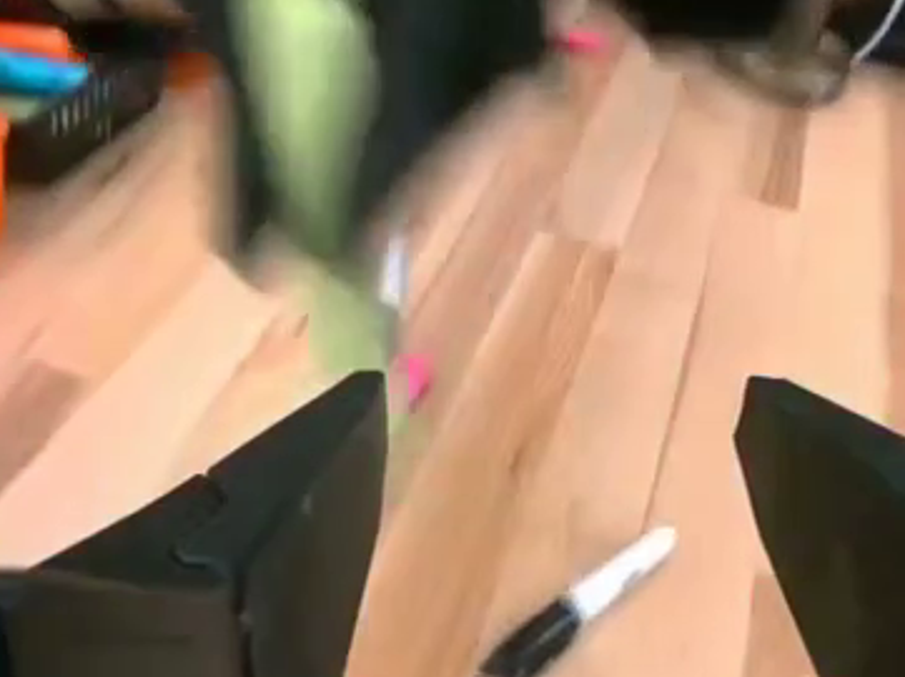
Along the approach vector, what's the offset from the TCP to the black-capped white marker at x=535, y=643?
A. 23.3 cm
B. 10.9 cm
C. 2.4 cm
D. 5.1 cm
B. 10.9 cm
